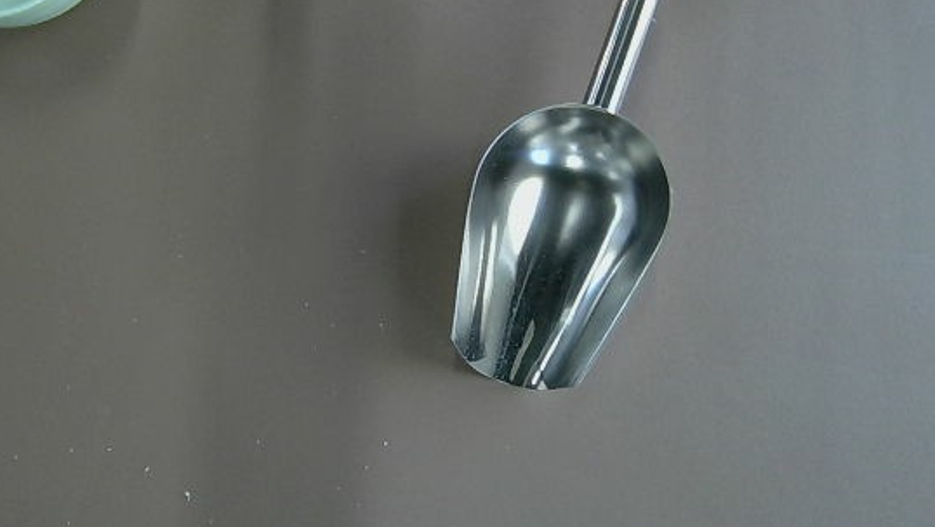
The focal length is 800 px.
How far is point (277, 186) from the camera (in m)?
0.46
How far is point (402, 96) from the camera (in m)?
0.46
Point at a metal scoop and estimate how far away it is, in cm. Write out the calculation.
Pixel: (570, 192)
Edges: (504, 130), (665, 176)
Size in the image = √((665 − 504)² + (176 − 130)²) = 167 px
Actual size ≈ 8.2 cm
Distance = focal length × actual size / size in the image = 800 × 8.2 / 167 = 39.3 cm
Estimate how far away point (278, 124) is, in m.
0.46
